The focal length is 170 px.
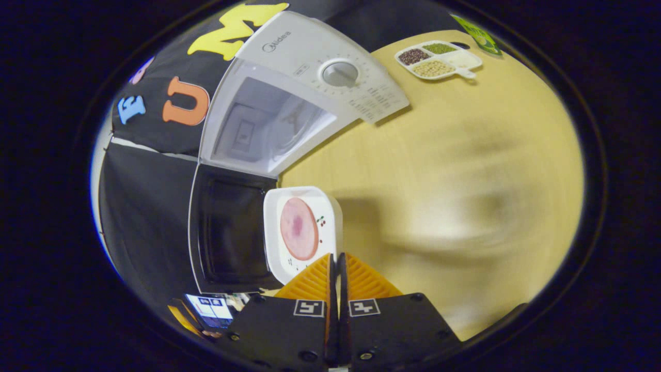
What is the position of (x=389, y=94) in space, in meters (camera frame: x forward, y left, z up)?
(0.183, -0.080, 0.148)

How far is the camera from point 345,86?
0.17m

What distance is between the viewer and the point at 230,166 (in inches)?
15.14

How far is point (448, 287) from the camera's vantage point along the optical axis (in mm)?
142

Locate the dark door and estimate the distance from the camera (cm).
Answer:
[227,232], 34.1 cm

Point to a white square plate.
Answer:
(325, 206)

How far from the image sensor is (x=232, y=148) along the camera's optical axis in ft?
1.25

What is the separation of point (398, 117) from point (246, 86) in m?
0.25

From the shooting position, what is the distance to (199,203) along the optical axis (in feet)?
1.00

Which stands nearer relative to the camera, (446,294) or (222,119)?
(446,294)

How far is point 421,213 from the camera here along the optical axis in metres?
0.20

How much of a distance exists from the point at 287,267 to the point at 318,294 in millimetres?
170

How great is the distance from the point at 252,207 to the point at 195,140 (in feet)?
2.27

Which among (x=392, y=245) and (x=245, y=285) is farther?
(x=245, y=285)

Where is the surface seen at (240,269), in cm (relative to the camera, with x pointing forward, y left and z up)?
(32.1, 22.6, -22.7)

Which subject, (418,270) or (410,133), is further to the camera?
(410,133)

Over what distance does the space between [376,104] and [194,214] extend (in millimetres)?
447

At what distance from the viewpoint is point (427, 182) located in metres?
0.20

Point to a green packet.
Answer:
(478,36)

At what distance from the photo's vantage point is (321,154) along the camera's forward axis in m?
0.36
